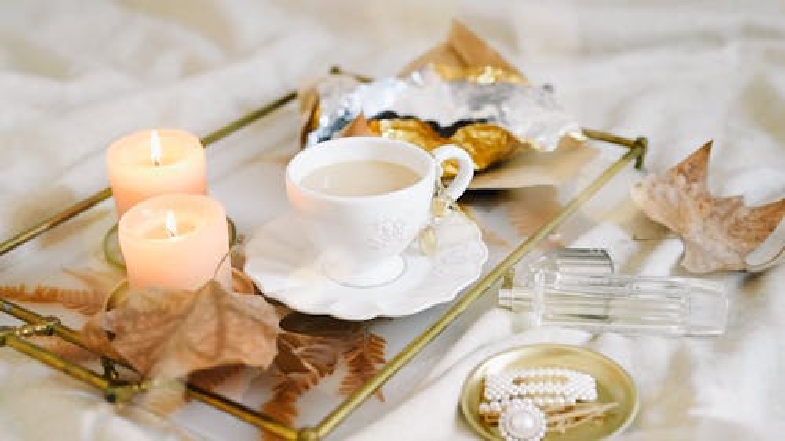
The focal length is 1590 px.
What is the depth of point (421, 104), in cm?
113.2
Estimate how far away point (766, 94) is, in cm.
121.4
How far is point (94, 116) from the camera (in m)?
1.183
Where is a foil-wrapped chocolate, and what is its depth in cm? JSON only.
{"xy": [448, 112], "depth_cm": 111.8}
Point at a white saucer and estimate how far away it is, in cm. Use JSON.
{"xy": [393, 298], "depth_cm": 93.0}
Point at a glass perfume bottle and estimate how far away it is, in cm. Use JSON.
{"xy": [613, 297], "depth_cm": 94.6}
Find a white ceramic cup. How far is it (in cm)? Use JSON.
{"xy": [371, 217], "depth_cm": 90.2}
